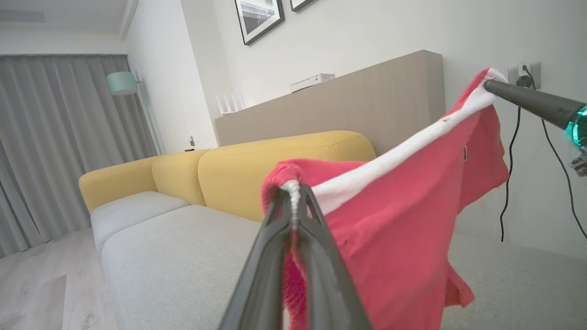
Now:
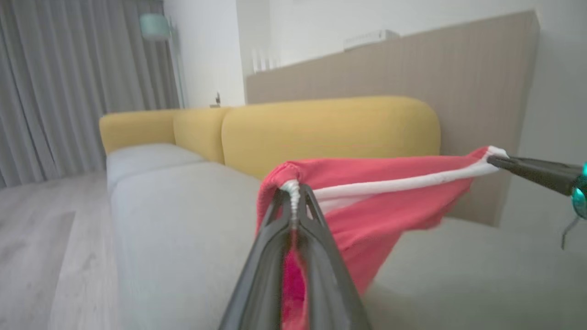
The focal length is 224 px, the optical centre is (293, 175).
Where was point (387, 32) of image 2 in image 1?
[322, 75]
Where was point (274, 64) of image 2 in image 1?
[239, 106]
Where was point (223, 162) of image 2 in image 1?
[204, 204]
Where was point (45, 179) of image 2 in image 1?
[29, 247]
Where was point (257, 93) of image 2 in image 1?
[227, 135]
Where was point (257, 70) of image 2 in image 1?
[223, 113]
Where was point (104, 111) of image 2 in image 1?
[83, 170]
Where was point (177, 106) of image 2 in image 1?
[155, 155]
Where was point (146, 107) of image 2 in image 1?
[125, 160]
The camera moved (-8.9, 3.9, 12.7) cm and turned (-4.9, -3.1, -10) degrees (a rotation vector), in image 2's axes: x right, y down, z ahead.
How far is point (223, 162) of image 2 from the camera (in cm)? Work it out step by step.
Same point in image 1: (204, 204)
Lens distortion: small
Corrected for the turn = (204, 204) rotated by (4.9, 3.1, 10) degrees = (216, 170)
Shift in y = 170 - 162 = 8 px, too small to triangulate
Estimated depth ~ 147.8 cm
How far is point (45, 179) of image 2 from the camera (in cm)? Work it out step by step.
Same point in image 1: (29, 247)
Lens distortion: too large to triangulate
Estimated depth ~ 233.2 cm
